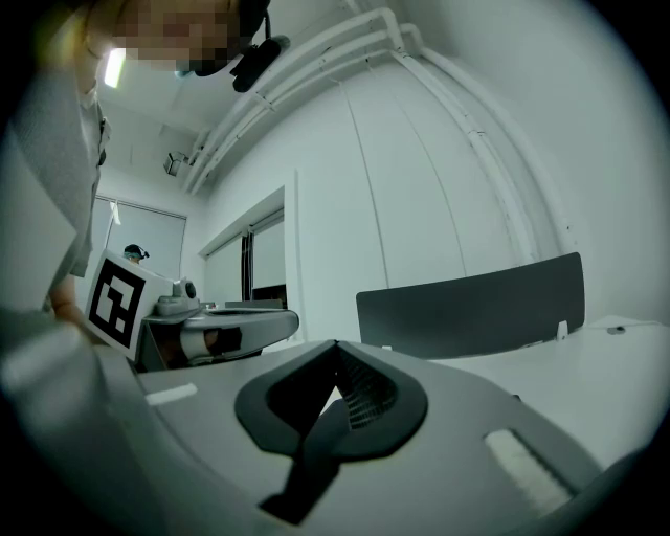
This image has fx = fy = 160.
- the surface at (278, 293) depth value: 1.174 m.
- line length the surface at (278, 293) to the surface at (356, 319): 0.728 m.
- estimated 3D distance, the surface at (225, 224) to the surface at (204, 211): 1.252 m.
